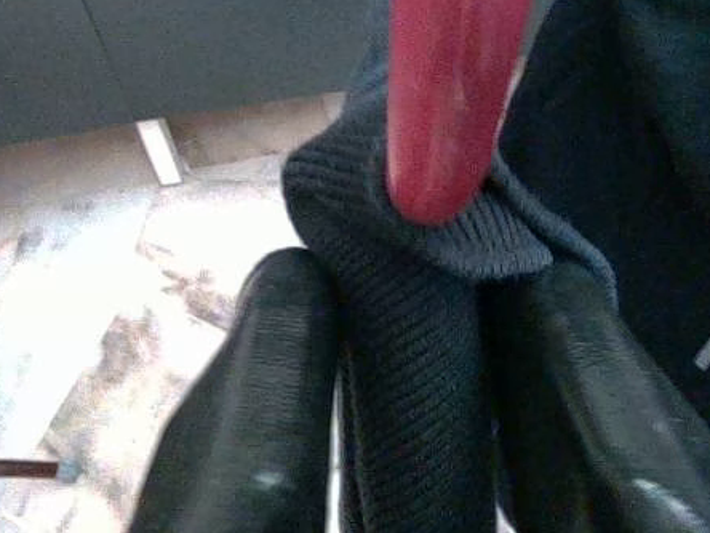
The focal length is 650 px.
<question>How far from the camera would you say pixel <235, 157> is, in centimeters? Round it.</question>
<answer>119 centimeters</answer>
<question>Depth order question: does pixel <53, 239> come after pixel <496, 340> going away from the camera?</question>
<answer>yep</answer>
<question>What depth would a depth sensor at the camera report for pixel <291, 381>, in centimeters? Round it.</question>
<answer>7 centimeters</answer>
<question>Distance of pixel <53, 239> relative to pixel <77, 208>, in centimeters? Round it.</question>
<answer>7 centimeters</answer>
<question>closer one? pixel <106, 109> / pixel <442, 271></question>
<answer>pixel <442, 271></answer>
<question>Is pixel <77, 208> less than 300 centimeters from the camera?</question>
<answer>yep</answer>
